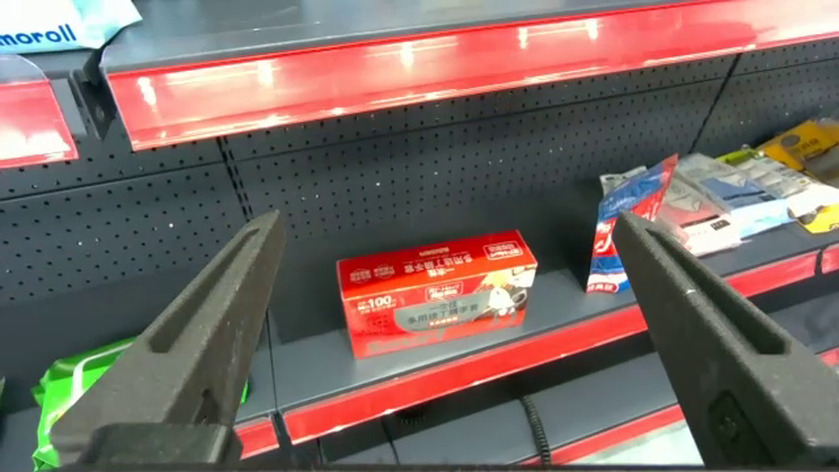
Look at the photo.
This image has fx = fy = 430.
Estimate the physical length of the red box from the picture. No need to be exact.
=> 24 cm.
How far is the red box from where the picture was taken? No need to be exact.
=> 52 cm.
Need depth of the green wipes pack from the camera. No need to be exact.
=> 50 cm.
